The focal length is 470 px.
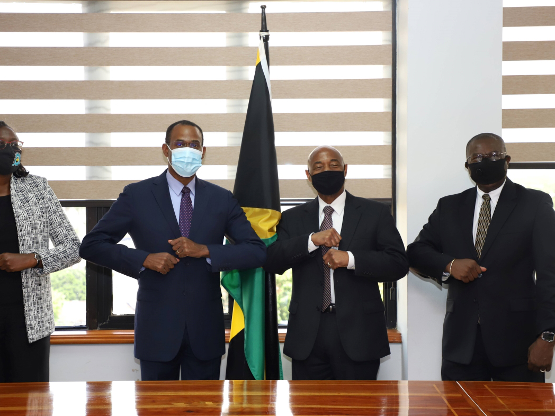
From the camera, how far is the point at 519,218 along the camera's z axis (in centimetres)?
221

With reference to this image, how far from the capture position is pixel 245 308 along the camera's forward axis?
256 centimetres

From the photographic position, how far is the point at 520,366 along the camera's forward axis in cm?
215

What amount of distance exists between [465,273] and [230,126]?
1.65 meters

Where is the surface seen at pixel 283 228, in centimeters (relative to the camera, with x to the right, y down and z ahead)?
(3, 10, 241)

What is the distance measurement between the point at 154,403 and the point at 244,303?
3.91 ft

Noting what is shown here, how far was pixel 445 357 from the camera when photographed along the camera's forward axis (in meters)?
2.27

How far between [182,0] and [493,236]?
233cm

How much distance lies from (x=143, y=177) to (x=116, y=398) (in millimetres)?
1808

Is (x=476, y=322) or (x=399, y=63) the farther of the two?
(x=399, y=63)

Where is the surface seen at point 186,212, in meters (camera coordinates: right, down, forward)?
(-0.44, 0.02, 2.28)

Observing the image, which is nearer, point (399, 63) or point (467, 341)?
point (467, 341)

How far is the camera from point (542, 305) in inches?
82.5

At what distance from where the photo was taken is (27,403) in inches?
55.0

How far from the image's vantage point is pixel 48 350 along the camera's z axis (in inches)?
90.6

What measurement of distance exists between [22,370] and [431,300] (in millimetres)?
2184

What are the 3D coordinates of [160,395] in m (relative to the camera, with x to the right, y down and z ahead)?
(-0.36, 0.58, 1.46)

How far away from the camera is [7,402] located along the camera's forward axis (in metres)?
1.41

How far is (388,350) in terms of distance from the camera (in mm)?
2265

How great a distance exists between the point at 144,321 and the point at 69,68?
1.80 meters

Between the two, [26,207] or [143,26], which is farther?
[143,26]
